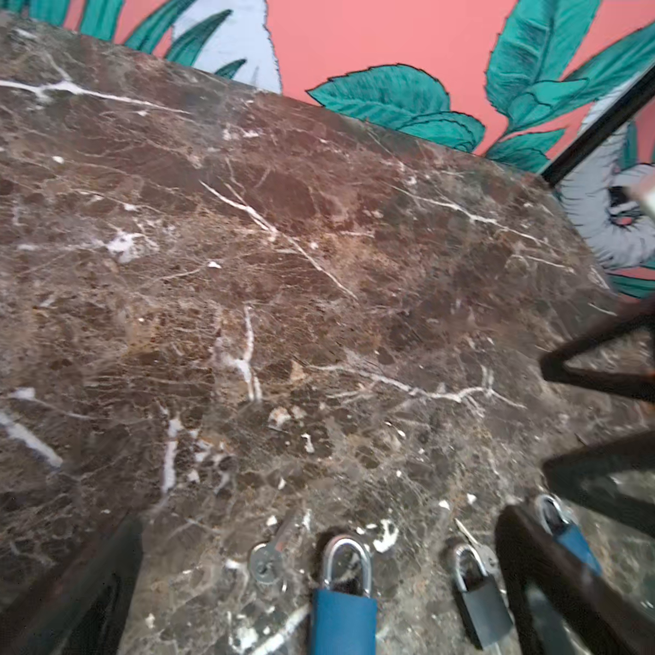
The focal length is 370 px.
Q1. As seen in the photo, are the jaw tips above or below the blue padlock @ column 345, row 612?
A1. Above.

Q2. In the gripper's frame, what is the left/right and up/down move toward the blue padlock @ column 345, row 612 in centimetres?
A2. Right by 1.8 cm, down by 13.4 cm.

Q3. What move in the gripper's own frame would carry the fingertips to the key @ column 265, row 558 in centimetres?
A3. Left by 2.6 cm, down by 11.9 cm, forward by 6.7 cm.

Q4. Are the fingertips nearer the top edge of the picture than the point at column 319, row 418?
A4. No.

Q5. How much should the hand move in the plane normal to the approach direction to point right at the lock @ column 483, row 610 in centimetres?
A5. Right by 10.9 cm, down by 17.1 cm.

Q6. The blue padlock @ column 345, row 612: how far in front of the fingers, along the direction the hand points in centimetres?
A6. 4.8 cm.

